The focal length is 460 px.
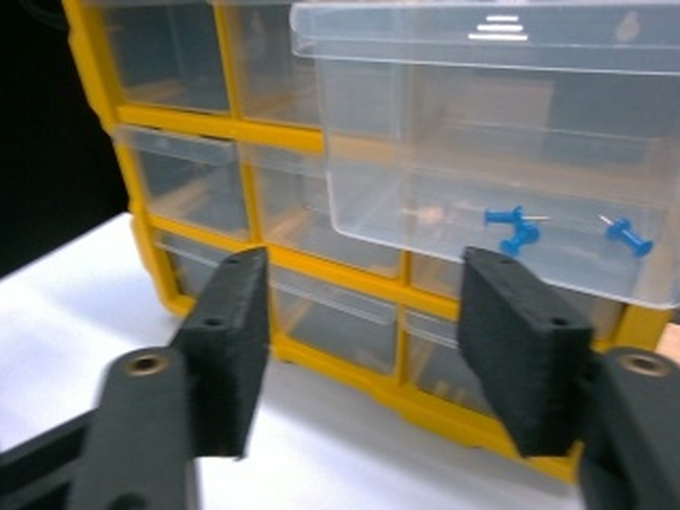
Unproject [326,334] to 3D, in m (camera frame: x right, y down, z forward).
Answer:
(-0.012, 0.065, 0.376)

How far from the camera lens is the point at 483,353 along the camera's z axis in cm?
9.2

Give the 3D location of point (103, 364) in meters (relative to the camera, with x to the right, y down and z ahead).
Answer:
(-0.219, 0.101, 0.418)

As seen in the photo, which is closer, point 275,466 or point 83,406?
point 275,466

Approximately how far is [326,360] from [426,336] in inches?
4.34

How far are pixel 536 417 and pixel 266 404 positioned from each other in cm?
32.4

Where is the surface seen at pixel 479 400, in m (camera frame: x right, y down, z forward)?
(0.097, 0.102, 0.325)

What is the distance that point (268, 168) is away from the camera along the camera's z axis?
298mm

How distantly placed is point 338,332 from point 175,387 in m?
0.309

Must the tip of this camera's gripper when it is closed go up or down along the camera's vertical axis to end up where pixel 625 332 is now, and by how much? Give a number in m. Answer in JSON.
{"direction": "down", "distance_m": 0.032}

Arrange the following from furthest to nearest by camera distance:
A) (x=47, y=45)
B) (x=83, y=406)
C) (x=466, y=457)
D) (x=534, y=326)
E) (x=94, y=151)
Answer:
1. (x=94, y=151)
2. (x=47, y=45)
3. (x=83, y=406)
4. (x=466, y=457)
5. (x=534, y=326)

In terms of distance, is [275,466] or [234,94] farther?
[275,466]

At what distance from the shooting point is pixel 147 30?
0.308 m

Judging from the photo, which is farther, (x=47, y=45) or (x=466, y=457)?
(x=47, y=45)

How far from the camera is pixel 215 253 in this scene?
14.79 inches

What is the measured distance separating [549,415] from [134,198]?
395 mm

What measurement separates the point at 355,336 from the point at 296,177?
133 millimetres

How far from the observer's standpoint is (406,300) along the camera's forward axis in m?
0.298

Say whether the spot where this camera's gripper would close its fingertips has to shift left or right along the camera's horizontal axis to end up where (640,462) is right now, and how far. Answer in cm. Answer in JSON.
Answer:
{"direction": "right", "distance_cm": 3.0}

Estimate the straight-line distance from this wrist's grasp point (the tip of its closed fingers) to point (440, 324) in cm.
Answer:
19.2

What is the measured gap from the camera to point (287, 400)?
1.228 ft

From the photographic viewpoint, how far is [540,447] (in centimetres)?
7.8

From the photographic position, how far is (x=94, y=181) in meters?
1.528

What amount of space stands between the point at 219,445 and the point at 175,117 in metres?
0.299

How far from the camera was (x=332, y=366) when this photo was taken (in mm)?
376

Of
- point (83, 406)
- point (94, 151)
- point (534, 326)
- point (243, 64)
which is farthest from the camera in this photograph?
point (94, 151)

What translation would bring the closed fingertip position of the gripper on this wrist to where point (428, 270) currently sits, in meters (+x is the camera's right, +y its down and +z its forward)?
(0.049, 0.003, 0.176)
